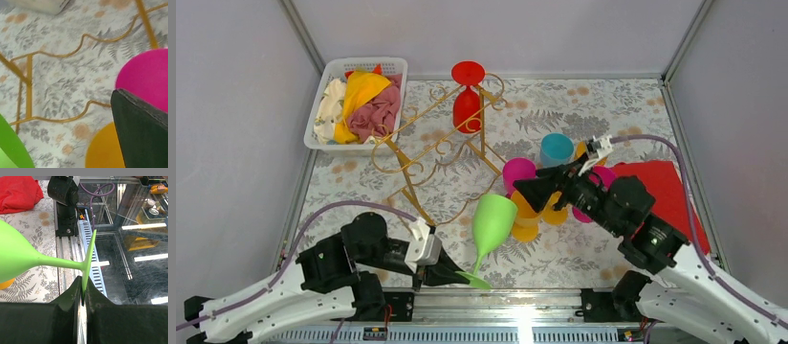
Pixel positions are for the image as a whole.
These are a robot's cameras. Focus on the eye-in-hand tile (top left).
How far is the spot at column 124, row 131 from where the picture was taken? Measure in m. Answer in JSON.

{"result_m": 0.135}

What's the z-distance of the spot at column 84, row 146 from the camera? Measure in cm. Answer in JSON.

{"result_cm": 46.7}

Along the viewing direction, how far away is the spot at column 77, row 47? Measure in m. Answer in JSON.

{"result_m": 0.589}

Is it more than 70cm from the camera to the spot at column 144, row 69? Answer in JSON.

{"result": false}

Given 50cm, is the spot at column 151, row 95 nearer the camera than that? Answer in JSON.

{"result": true}

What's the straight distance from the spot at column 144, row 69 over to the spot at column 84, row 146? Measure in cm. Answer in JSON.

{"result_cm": 19.6}

